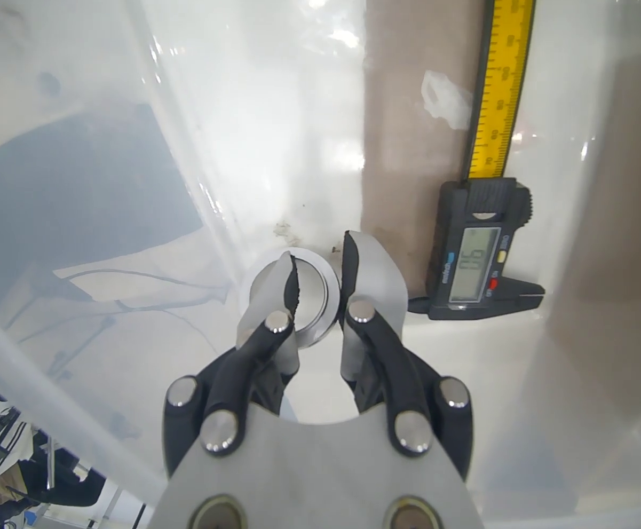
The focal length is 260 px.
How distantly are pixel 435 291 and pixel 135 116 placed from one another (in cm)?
15.3

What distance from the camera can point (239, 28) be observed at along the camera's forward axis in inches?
3.42

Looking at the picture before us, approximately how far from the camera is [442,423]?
0.205 feet

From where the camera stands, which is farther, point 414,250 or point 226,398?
point 414,250

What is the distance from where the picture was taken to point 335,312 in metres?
0.122

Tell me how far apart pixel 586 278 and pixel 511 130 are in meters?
0.087

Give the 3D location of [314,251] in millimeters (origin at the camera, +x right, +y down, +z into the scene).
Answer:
(-3, -7, 133)

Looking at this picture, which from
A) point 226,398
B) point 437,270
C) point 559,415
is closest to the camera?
point 226,398

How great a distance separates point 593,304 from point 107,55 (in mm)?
236

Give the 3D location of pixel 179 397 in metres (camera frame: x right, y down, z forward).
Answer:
(-0.038, 0.036, 0.067)

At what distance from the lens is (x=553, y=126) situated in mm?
91

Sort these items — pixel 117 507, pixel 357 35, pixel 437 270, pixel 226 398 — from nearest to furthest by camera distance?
pixel 226 398
pixel 357 35
pixel 437 270
pixel 117 507

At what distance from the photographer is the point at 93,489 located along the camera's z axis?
1.477 m

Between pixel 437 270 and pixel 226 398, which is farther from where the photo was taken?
pixel 437 270

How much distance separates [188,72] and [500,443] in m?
0.319

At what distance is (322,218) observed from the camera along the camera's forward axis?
0.403 ft

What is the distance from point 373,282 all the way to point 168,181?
0.101 m

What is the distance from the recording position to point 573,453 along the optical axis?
130mm

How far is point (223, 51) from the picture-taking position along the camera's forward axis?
0.091 meters

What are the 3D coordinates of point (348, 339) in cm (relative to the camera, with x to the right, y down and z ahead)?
(0.9, 2.5, 8.6)

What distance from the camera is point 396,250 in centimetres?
12.7

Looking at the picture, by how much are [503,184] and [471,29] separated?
0.179 feet

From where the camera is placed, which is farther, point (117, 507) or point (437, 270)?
point (117, 507)
